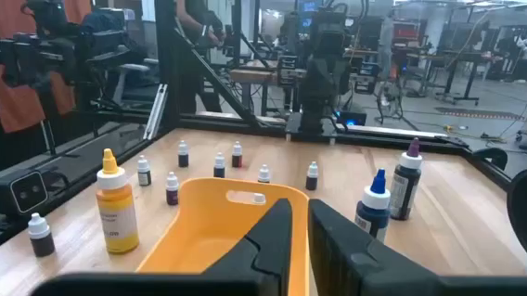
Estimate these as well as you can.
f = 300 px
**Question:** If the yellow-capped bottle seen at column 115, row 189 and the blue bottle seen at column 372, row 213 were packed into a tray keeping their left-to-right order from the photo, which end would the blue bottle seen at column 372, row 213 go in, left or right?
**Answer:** right

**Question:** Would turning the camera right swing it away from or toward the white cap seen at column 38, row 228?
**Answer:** away from

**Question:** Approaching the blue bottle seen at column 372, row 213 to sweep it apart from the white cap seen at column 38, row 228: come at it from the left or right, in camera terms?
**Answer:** left

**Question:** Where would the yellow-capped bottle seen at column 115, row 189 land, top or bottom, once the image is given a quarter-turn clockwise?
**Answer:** top

